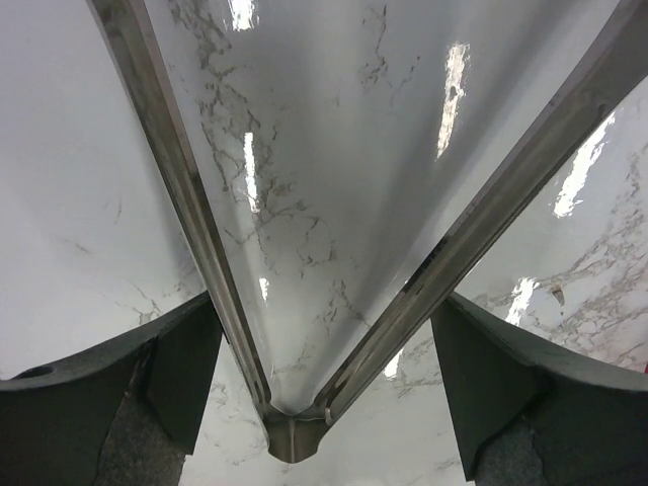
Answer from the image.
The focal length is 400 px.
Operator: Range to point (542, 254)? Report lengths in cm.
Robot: Somewhere near 15 cm.
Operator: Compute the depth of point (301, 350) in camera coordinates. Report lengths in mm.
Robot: Approximately 177 mm.
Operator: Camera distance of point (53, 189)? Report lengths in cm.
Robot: Close to 13 cm.
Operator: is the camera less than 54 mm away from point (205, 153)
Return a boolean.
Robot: False
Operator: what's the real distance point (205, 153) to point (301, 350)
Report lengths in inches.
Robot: I get 4 in.
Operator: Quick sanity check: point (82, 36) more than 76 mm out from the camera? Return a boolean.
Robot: True
